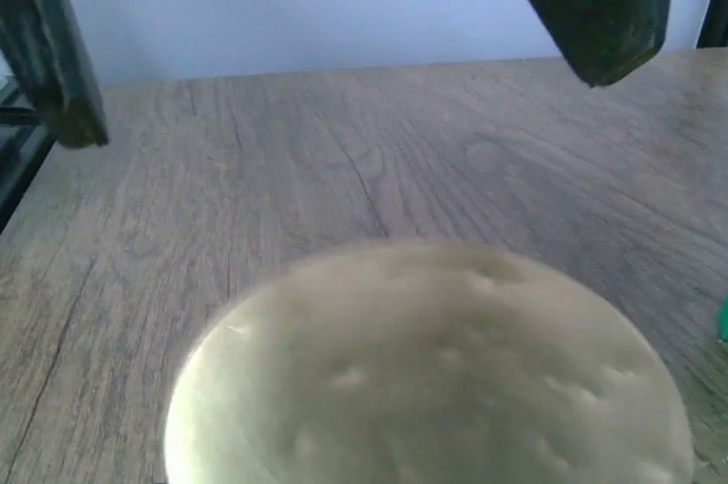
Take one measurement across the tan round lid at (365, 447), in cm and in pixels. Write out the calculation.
Physical size ~ 7.7 cm
Endpoints: (166, 445), (690, 451)
Size in the image = sqrt((690 - 166)**2 + (451 - 445)**2) = 524 px
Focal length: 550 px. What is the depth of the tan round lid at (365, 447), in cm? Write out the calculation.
Distance from the camera = focal length * physical size / size in the image = 550 * 7.7 / 524 = 8.1 cm
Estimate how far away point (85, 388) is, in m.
0.183
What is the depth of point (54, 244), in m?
0.260
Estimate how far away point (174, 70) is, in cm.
53.4
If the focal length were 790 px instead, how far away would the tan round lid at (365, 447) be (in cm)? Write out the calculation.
Distance from the camera = focal length * physical size / size in the image = 790 * 7.7 / 524 = 11.6 cm
